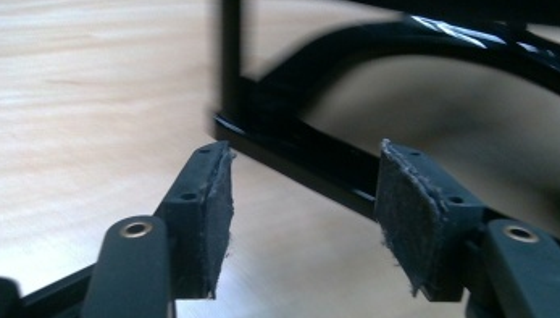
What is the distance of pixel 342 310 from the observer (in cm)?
13.3

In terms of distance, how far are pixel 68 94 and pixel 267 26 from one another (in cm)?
16.5

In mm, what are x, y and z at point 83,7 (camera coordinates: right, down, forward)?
(-168, -130, 290)

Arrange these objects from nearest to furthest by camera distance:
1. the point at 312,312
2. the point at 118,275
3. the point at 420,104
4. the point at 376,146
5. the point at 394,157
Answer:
1. the point at 118,275
2. the point at 394,157
3. the point at 312,312
4. the point at 376,146
5. the point at 420,104

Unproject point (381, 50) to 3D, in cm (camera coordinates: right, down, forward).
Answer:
(8.0, -8.5, 27.4)

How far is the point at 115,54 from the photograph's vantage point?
0.243 metres

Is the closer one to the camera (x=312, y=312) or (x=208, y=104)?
(x=312, y=312)

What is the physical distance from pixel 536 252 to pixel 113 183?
0.522 ft

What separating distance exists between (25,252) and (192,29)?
204 mm

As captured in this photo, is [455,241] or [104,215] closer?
[455,241]

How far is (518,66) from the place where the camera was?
265 millimetres

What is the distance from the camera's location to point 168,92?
0.217 meters

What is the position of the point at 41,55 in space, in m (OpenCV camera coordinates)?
(-0.164, -0.071, 0.233)

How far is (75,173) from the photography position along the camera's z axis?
165 mm

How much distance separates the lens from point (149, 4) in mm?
308

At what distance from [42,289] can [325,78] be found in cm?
21.0

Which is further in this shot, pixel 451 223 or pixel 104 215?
pixel 104 215

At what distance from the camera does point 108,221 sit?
148 mm

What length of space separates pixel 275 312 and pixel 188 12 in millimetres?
266

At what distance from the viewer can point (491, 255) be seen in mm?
64

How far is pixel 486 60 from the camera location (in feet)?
0.893

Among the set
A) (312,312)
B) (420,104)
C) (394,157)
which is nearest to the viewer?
(394,157)

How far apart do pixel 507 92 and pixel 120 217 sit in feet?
0.878
